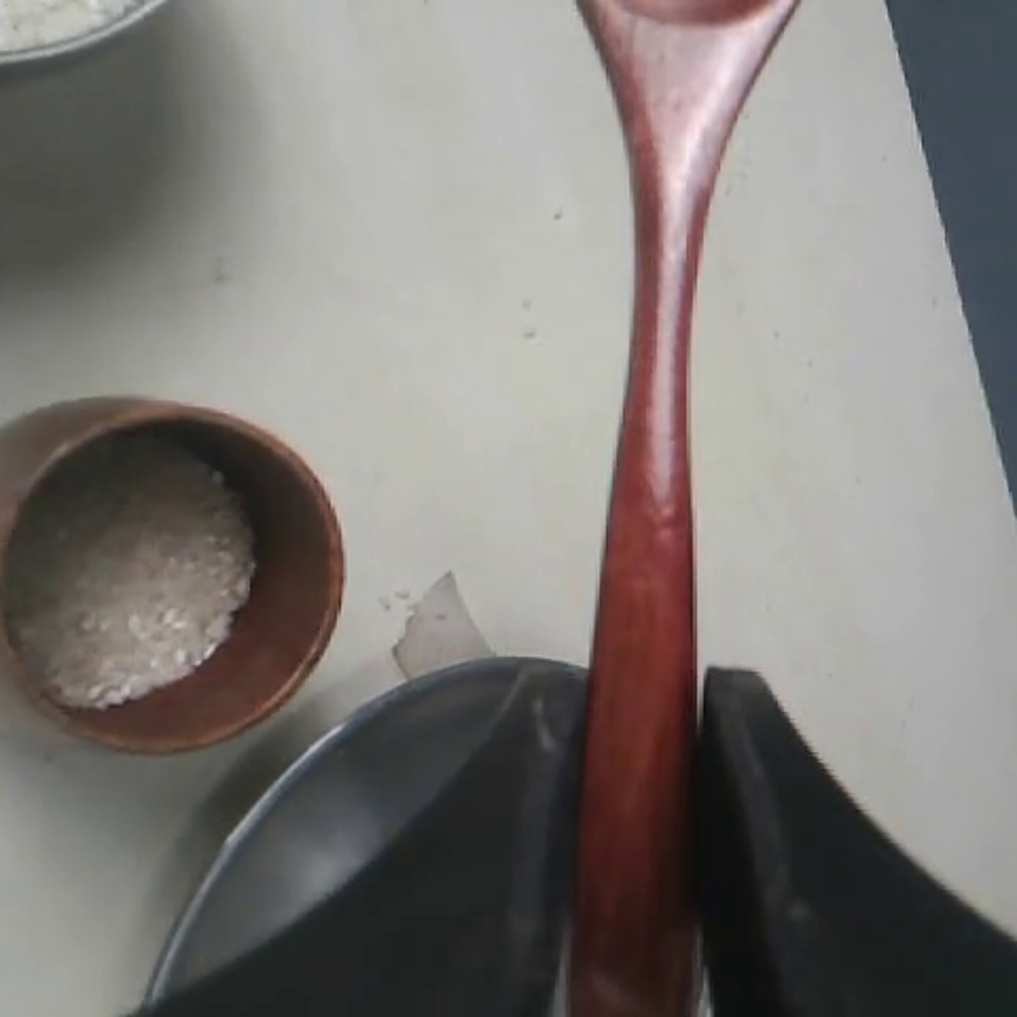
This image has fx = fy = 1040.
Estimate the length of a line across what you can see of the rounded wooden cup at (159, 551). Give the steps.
Real span ≈ 6.6 cm
Edges: (159, 401), (159, 753)
Span in pixels = 753 − 401 = 352 px
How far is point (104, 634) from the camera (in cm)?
23.1
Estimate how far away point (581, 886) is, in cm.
10.1
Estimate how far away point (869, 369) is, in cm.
49.2
